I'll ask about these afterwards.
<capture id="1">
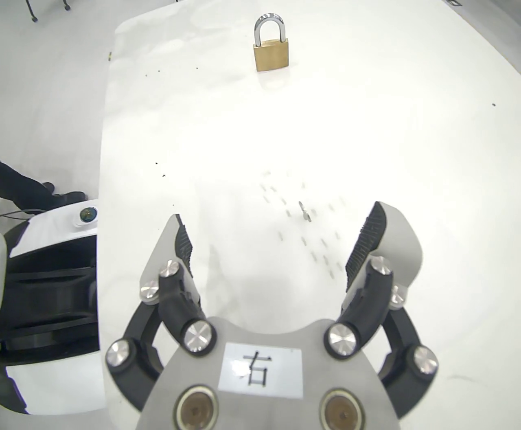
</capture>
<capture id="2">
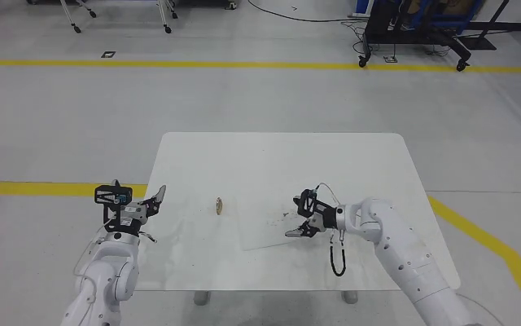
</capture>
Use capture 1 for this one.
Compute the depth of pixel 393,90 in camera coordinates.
approx. 9 inches
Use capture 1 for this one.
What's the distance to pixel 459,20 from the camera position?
approx. 10 inches
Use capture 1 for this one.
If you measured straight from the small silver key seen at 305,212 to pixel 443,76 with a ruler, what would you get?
approx. 10 inches
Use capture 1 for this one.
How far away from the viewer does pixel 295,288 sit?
approx. 6 inches
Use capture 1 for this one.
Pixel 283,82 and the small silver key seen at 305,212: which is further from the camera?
pixel 283,82
